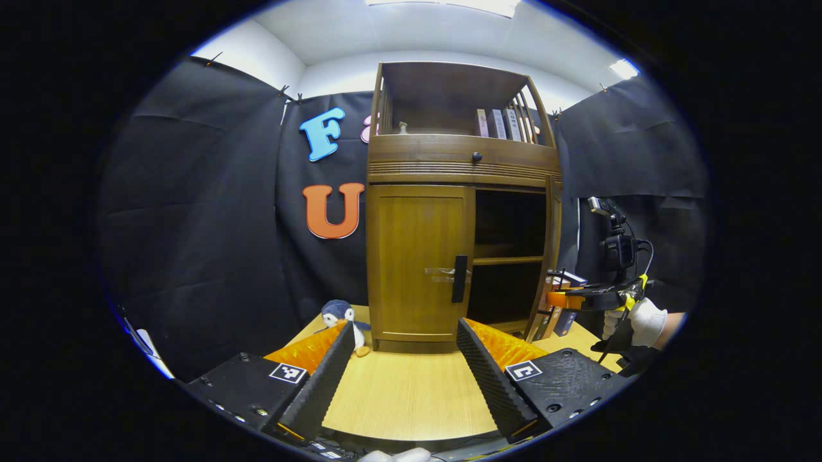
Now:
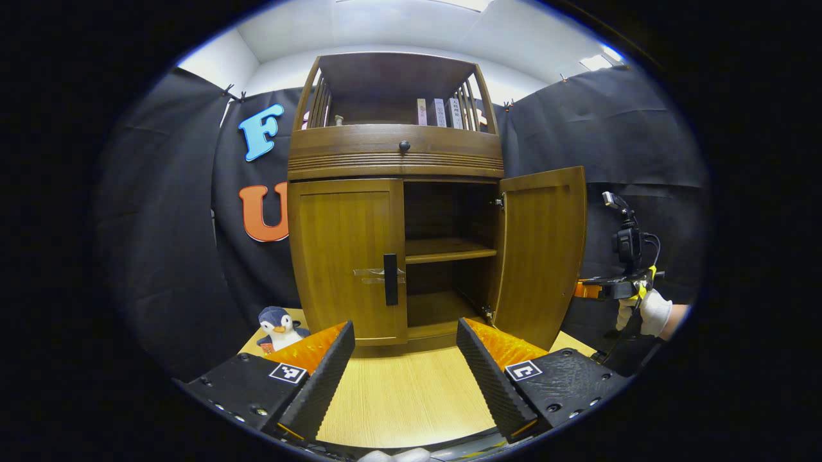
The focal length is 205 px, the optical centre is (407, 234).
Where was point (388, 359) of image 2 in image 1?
[439, 355]
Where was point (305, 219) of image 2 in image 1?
[383, 220]
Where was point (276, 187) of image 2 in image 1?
[341, 188]
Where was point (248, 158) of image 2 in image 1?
[311, 158]
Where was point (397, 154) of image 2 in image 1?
[470, 164]
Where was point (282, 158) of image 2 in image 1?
[347, 161]
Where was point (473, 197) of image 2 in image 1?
[535, 206]
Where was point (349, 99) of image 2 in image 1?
[410, 107]
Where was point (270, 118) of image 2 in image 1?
[331, 121]
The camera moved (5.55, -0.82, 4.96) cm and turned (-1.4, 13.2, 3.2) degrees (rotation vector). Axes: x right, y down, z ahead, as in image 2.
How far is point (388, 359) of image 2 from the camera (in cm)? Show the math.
Same point in image 1: (439, 355)
Lens distortion: too large to triangulate
Estimated depth: about 50.8 cm
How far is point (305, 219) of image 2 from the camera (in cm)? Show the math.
Same point in image 1: (383, 220)
Lens distortion: too large to triangulate
Estimated depth: about 41.2 cm
